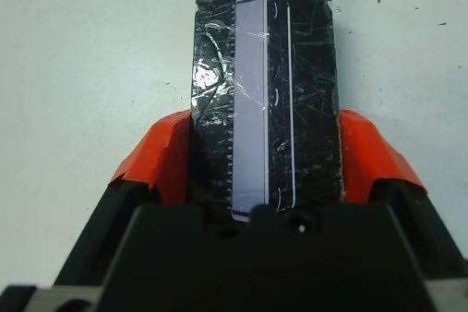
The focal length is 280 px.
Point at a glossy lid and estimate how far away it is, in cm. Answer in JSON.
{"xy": [265, 86], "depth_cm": 11.8}
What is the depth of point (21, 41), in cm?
18.4
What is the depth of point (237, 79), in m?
0.12
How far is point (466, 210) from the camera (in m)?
0.13
